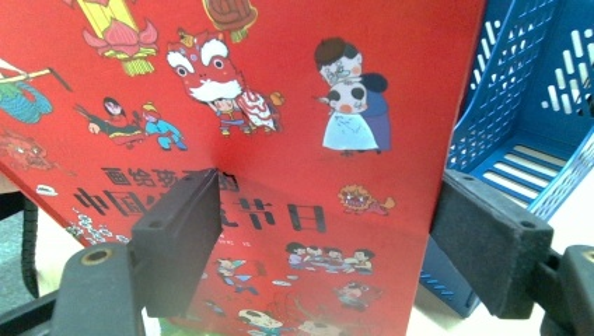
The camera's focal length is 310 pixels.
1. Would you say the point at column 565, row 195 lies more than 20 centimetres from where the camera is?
yes
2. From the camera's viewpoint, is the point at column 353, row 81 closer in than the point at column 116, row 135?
yes
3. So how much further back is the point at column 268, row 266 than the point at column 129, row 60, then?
6.2 centimetres
